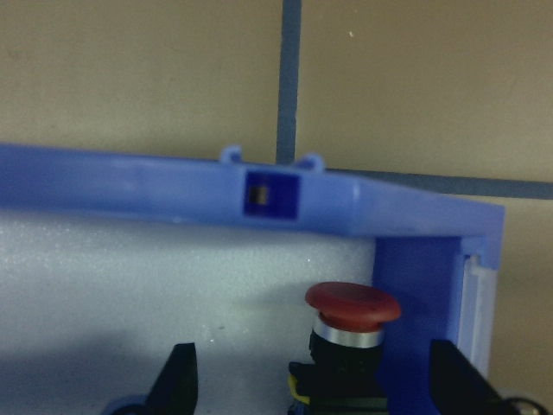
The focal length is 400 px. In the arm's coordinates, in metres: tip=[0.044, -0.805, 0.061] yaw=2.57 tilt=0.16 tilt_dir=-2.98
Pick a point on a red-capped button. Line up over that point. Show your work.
Red-capped button: pixel (352, 324)
Spot straight below the gripper: (304, 342)
Error right in the picture ≈ 0.017 m
Error up in the picture ≈ 0.011 m
Picture right, in the arm's axes = (cos(yaw), sin(yaw)) = (cos(2.57), sin(2.57)) = (-0.841, 0.541)
Picture up, in the arm's axes = (-sin(yaw), cos(yaw)) = (-0.541, -0.841)
Move = error right * picture right + error up * picture up = 0.017 * (-0.841, 0.541) + 0.011 * (-0.541, -0.841) = (-0.020, 0.000) m
Target = tip + move = (0.044, -0.805) + (-0.020, 0.000) = (0.024, -0.805) m
Length of the move = sqrt((-0.020)^2 + 0.000^2) = 0.02000 m
Already lined up (within 0.02 m)? 0.02000 >= 0.02, so no
